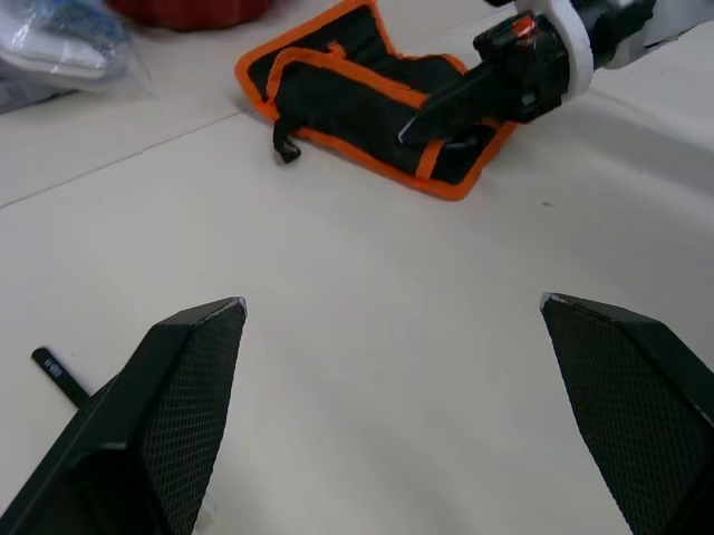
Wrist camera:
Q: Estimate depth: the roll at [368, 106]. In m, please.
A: 0.308
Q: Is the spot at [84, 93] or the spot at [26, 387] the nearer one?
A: spot at [26, 387]
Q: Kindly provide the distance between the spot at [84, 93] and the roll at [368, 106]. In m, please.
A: 0.252
